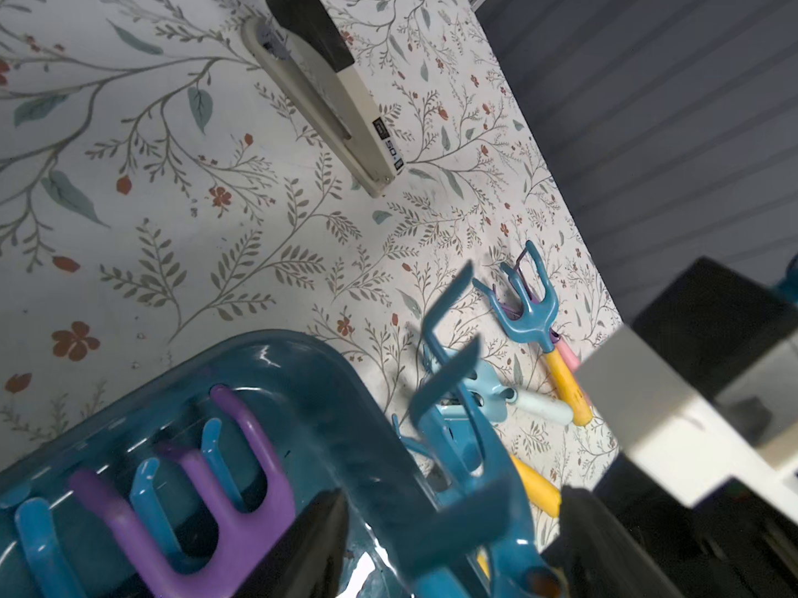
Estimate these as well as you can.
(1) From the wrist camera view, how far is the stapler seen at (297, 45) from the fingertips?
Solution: 11.9 in
